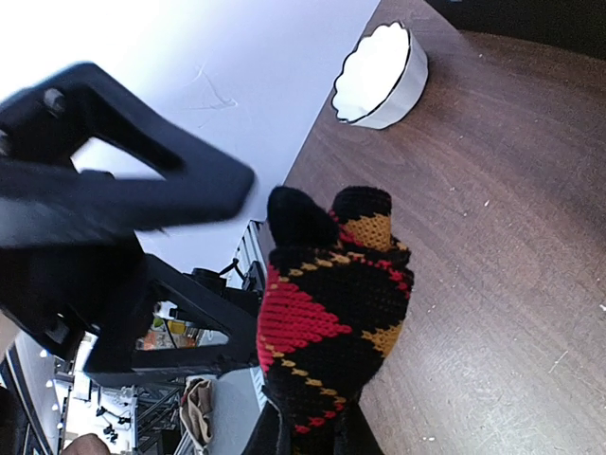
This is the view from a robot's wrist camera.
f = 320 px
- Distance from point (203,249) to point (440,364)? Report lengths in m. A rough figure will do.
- 0.57 meters
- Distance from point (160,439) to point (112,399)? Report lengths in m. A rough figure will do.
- 0.66 meters
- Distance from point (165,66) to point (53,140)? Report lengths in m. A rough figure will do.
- 0.49 meters
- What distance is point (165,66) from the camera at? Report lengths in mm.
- 455 millimeters
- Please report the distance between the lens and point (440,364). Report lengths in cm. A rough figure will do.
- 22 centimeters
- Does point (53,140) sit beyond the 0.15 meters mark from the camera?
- no
